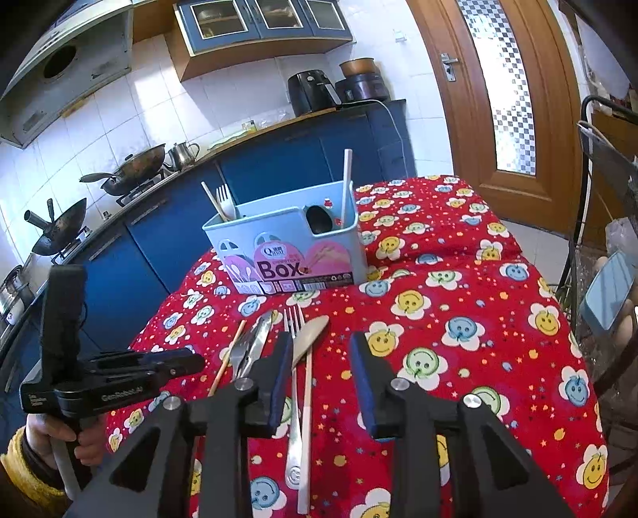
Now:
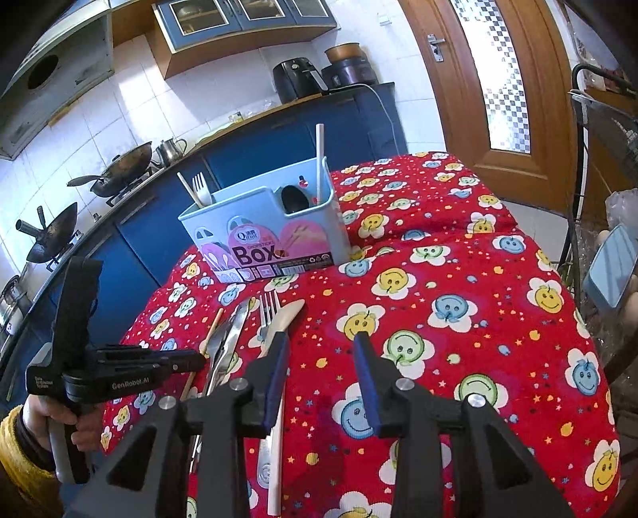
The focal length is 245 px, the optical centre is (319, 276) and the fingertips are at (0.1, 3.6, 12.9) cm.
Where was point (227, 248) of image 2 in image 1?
[252, 261]
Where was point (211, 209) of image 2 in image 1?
[239, 223]
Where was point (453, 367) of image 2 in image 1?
[464, 381]
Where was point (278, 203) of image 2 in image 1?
[306, 223]
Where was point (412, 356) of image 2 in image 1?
[429, 370]
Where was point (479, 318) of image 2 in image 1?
[486, 338]
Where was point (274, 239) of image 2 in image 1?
[300, 256]
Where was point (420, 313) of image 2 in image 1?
[435, 332]
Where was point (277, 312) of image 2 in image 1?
[302, 326]
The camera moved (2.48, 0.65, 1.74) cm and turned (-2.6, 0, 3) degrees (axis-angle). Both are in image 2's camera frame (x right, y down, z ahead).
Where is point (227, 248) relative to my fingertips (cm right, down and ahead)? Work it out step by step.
Match in image 1: (252, 261)
Lens distortion: too large to triangulate
Depth ≈ 27.1 cm
Right of the camera ≈ -10.8 cm
Down from the camera ≈ -3.3 cm
Offset = (right, down, depth) − fingertips = (-10.8, -3.3, 27.1) − (0.1, 3.6, 12.9) = (-10.9, -6.9, 14.2) cm
Would closing now pinch that exact spot? no
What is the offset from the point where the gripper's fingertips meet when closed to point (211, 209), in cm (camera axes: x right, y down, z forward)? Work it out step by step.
Match in image 1: (239, 223)
Lens distortion: too large to triangulate
Depth ≈ 24.1 cm
Right of the camera ≈ -11.8 cm
Down from the camera ≈ -7.3 cm
Offset = (right, down, depth) − fingertips = (-11.8, -7.3, 24.1) − (0.1, 3.6, 12.9) = (-11.9, -10.9, 11.2) cm
Would closing now pinch that exact spot? no
